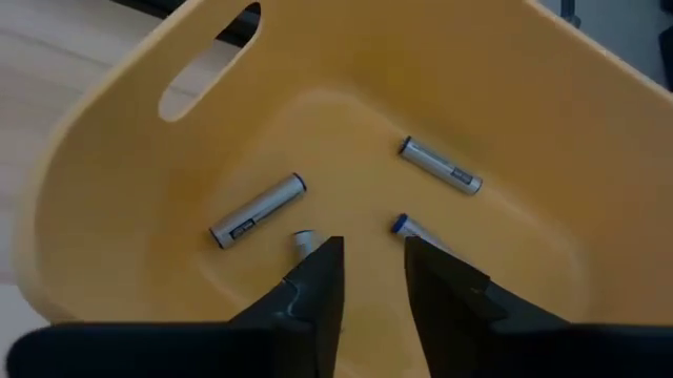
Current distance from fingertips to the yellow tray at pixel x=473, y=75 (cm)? The fingertips are 8.3 cm from the yellow tray at pixel x=473, y=75.
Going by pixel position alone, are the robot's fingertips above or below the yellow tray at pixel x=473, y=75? The robot's fingertips appear below the yellow tray at pixel x=473, y=75 in the image.
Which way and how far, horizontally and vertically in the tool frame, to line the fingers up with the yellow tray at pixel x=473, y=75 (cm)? To line the gripper up with the yellow tray at pixel x=473, y=75 in its own frame, it should move 4.3 cm right and 5.1 cm up.
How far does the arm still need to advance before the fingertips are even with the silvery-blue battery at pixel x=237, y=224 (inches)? About 1.3 in, forward only.
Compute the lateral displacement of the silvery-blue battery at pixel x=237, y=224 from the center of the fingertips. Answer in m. From here, 0.053 m left.
